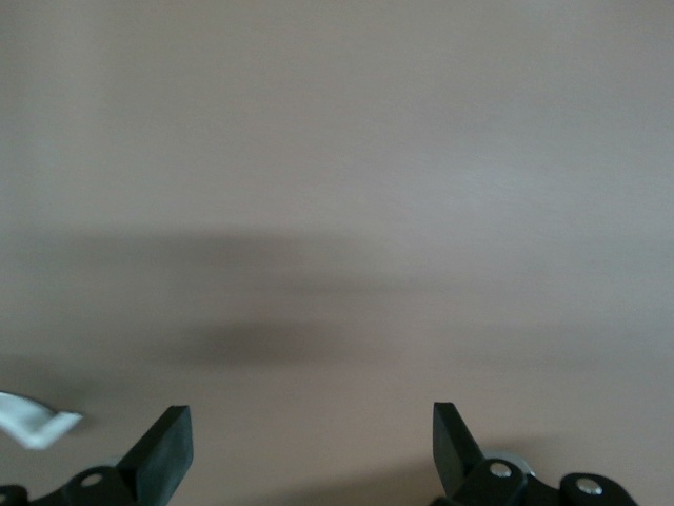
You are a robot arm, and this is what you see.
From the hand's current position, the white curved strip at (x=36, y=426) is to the left.
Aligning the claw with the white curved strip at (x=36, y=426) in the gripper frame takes 24.4cm left and 9.4cm down.
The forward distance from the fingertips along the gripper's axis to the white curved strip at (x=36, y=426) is 16.7cm.
